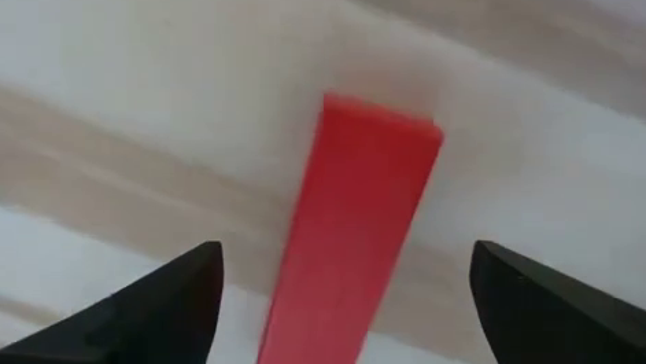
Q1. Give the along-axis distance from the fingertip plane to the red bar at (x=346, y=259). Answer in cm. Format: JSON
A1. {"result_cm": 1.3}

